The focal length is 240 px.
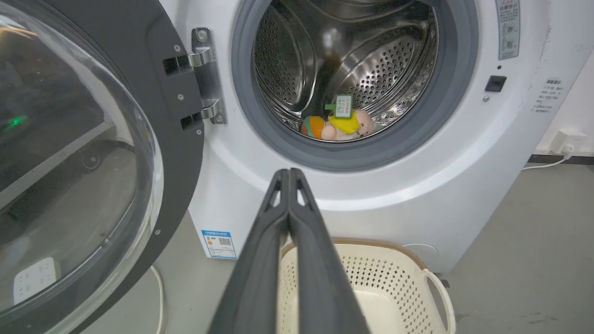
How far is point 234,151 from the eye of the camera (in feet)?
1.400

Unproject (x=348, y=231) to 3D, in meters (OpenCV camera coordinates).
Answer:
(0.108, 0.139, 0.502)

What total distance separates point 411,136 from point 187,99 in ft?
1.135

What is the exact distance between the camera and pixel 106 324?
500mm

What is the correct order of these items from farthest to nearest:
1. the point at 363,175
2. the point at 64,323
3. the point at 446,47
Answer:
the point at 363,175
the point at 446,47
the point at 64,323

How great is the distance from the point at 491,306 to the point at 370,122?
20.42 inches

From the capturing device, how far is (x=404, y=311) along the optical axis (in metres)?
0.494

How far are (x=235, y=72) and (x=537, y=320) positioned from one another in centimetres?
82.2

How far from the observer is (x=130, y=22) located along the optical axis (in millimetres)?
220

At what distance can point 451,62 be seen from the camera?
320 millimetres

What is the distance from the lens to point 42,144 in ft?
0.695

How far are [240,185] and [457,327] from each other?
561mm

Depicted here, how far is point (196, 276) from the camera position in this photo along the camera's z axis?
1.960ft

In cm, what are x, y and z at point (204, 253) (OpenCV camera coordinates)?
(-26.0, 24.2, 64.9)

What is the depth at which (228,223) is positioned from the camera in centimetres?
51.8

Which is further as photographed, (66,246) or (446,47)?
(446,47)

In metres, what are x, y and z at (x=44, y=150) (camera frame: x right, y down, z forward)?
(-0.250, -0.016, 0.215)

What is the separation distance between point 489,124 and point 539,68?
9.4cm

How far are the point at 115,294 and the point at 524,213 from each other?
42.91 inches

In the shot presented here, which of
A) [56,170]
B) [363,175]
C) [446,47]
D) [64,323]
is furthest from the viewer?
[363,175]

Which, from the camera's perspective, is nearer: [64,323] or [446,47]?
[64,323]

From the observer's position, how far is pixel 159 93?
0.269 meters

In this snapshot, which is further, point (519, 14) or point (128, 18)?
point (519, 14)
